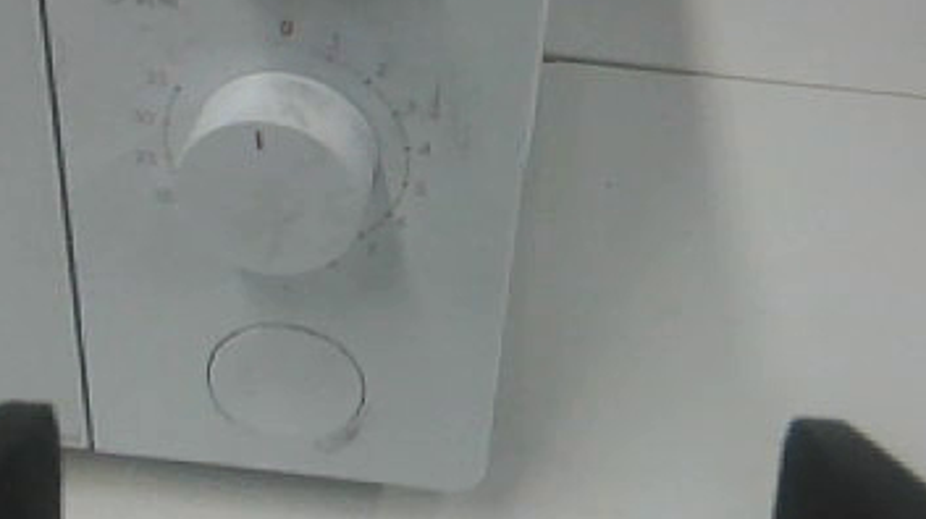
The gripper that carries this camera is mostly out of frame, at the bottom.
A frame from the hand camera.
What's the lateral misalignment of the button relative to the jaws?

29 millimeters to the left

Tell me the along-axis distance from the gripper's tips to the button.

around 156 millimeters

